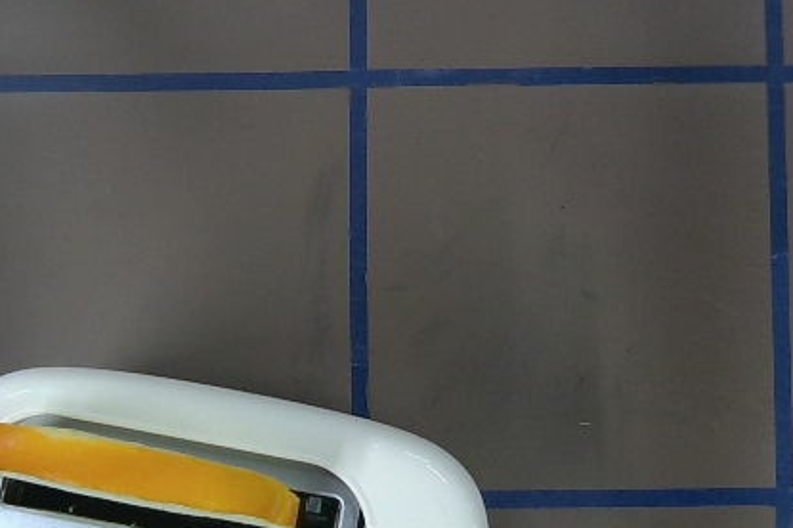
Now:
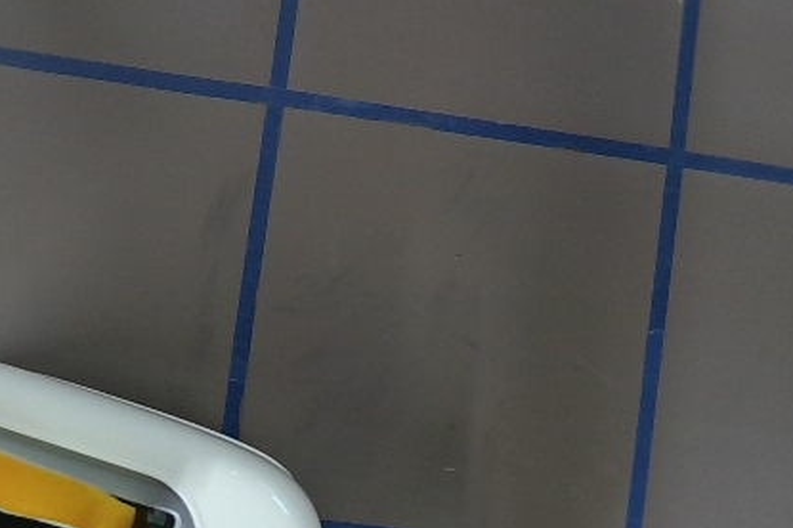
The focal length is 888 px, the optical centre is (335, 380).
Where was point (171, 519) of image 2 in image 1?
[334, 503]
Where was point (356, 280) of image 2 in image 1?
[464, 248]
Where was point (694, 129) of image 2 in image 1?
[791, 40]
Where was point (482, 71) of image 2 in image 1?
[561, 18]
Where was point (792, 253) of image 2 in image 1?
out of view
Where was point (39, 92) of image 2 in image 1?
[129, 113]
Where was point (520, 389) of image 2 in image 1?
[646, 333]
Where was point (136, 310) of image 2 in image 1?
[252, 310]
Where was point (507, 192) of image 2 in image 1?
[604, 135]
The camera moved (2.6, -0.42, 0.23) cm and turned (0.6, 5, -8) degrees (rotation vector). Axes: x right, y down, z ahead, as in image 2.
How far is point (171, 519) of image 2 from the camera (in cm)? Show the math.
Match in image 1: (334, 503)
Lens distortion: small
Corrected for the turn = (334, 503) rotated by (-0.6, -5, 8) degrees = (239, 506)
Disparity in x = 239 - 171 = 68 px
Pixels from centre = 239 - 335 = -96 px
Depth = (focal length * move right - pixels from centre * move ahead) / disparity = (888 * 2.6 - (-96) * 0.23) / 68 = (2308.8 - (-22.08)) / 68 = 2330.88 / 68 = 34.3 cm
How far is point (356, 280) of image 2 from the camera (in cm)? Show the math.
Match in image 1: (464, 248)
Lens distortion: small
Corrected for the turn = (464, 248) rotated by (-0.6, -5, 8) degrees = (402, 272)
Disparity in x = 402 - 356 = 46 px
Pixels from centre = 402 - 335 = 67 px
Depth = (focal length * move right - pixels from centre * move ahead) / disparity = (888 * 2.6 - 67 * 0.23) / 46 = (2308.8 - 15.41) / 46 = 2293.39 / 46 = 49.9 cm
